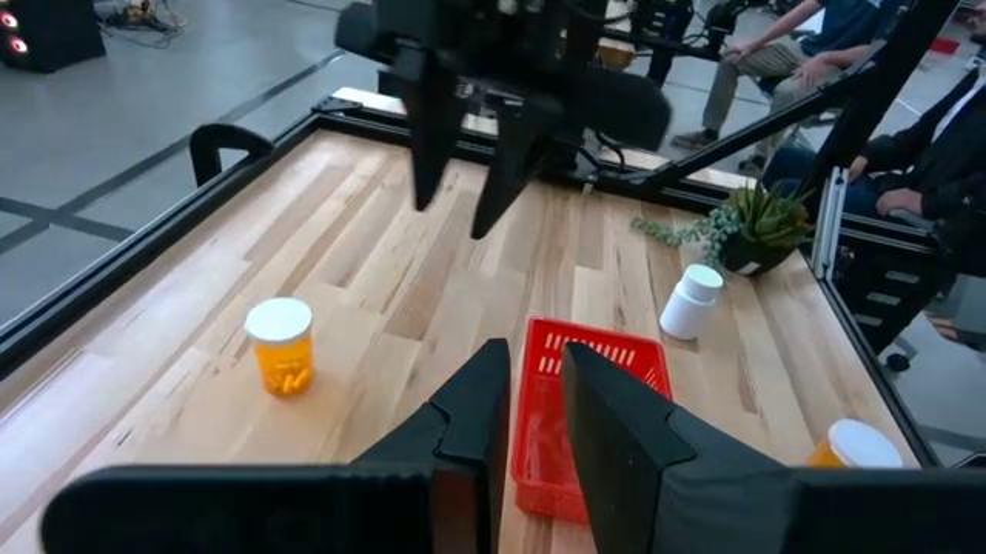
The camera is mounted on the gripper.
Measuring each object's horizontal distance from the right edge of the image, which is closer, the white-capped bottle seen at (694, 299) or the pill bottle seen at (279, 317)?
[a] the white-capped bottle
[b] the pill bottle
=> a
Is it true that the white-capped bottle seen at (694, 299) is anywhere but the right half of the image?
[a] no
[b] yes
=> a
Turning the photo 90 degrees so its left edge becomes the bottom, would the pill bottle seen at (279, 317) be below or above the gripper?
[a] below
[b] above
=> a
